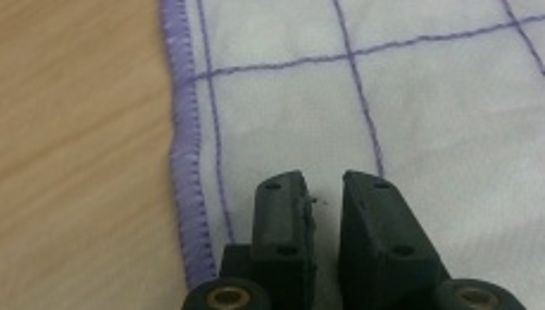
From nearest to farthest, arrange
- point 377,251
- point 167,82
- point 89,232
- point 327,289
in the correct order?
1. point 377,251
2. point 327,289
3. point 89,232
4. point 167,82

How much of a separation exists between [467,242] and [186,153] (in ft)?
0.222

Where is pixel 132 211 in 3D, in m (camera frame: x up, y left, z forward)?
(-0.013, 0.033, 0.119)

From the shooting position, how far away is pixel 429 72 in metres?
0.135

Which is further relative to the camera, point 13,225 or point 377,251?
point 13,225

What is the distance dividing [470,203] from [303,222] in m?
0.049

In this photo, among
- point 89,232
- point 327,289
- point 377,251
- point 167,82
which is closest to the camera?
point 377,251

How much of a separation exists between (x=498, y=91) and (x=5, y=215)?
0.123 meters

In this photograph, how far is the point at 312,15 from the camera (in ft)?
0.482

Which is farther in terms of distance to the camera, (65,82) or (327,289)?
(65,82)

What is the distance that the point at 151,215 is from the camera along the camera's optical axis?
0.118 m

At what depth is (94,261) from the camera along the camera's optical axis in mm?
113

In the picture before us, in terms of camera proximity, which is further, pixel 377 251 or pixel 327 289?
pixel 327 289

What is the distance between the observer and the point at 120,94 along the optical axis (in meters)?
0.136

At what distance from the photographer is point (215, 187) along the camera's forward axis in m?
0.121

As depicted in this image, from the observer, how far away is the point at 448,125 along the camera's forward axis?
127 millimetres

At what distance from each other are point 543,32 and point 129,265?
12.1 cm

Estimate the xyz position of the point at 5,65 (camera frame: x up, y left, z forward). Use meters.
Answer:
(0.024, 0.073, 0.143)

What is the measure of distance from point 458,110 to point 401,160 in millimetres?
21

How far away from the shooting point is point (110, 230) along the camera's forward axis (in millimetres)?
117

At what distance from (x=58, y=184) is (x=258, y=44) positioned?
6.3 centimetres

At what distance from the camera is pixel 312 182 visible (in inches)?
4.76

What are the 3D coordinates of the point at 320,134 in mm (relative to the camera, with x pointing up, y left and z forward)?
(5, -12, 127)
